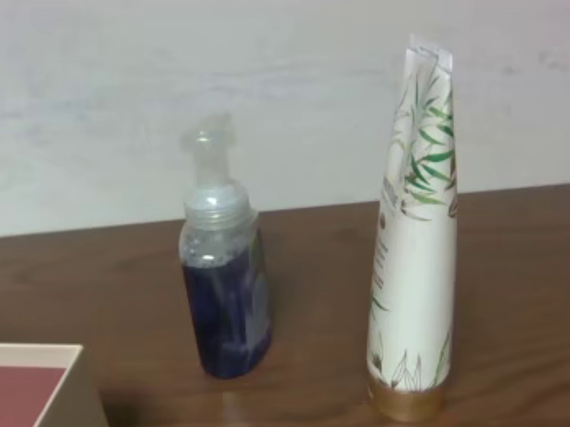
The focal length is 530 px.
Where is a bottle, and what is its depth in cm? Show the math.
Position in the image: (221, 247)
Endpoints: (181, 254), (260, 242)
Size in pixels = sqrt((260 - 181)**2 + (254 - 242)**2) = 80 px
Actual size ~ 5.3 cm
Distance = focal length * actual size / size in pixels = 530 * 5.3 / 80 = 35.1 cm
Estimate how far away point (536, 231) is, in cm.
50.6
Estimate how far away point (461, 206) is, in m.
0.569
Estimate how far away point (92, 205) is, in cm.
59.2
